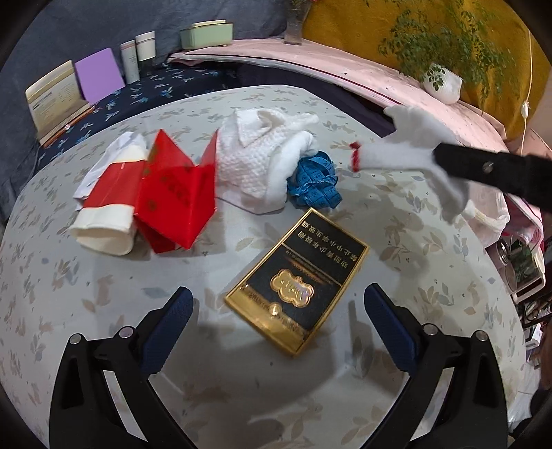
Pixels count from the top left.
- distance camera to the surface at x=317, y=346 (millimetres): 114
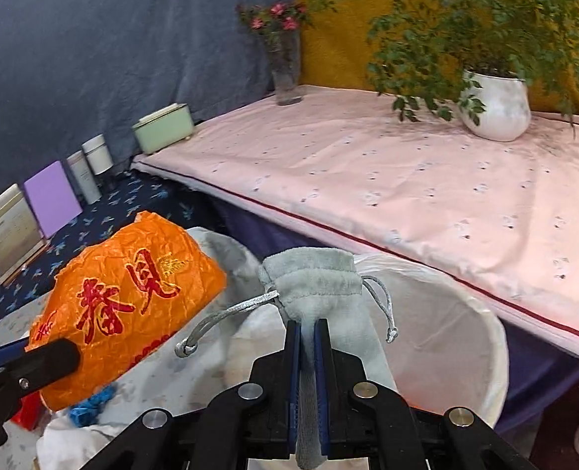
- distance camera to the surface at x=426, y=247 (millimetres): 301
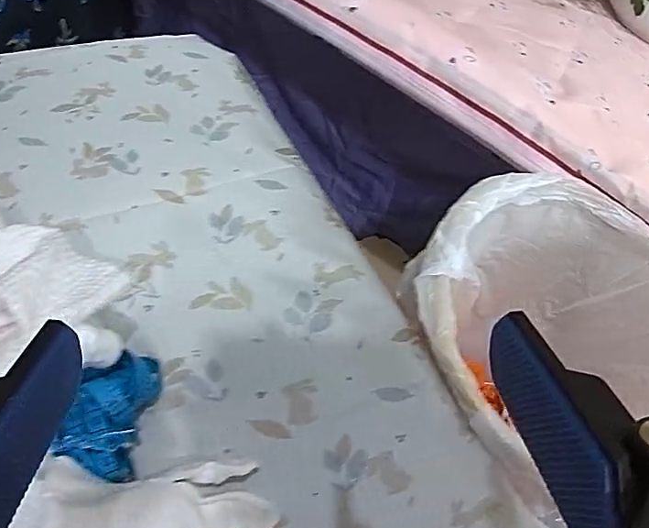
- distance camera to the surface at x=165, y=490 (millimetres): 201
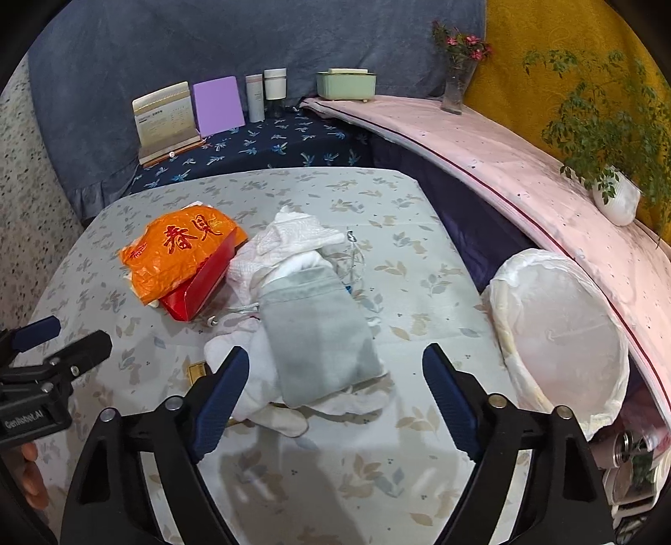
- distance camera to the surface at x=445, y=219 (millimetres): 673
